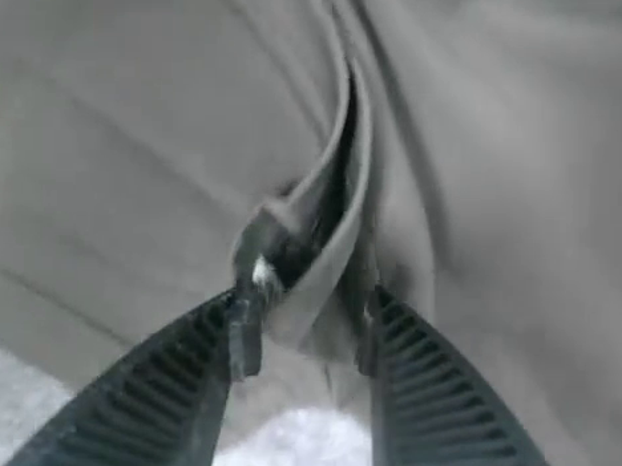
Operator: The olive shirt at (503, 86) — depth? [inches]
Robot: 5.5
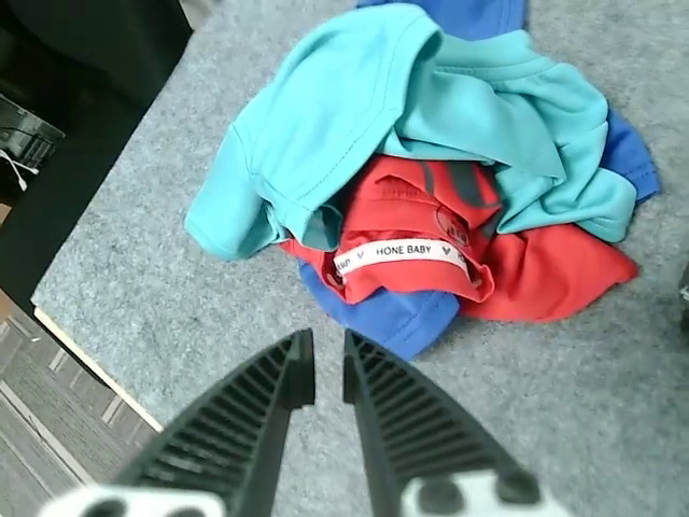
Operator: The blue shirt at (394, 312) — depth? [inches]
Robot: 10.3
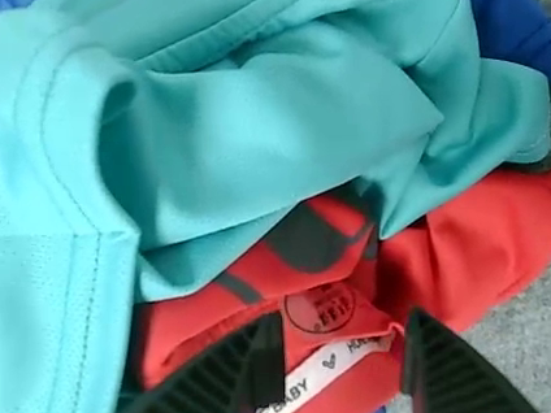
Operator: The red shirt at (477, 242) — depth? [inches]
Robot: 8.3
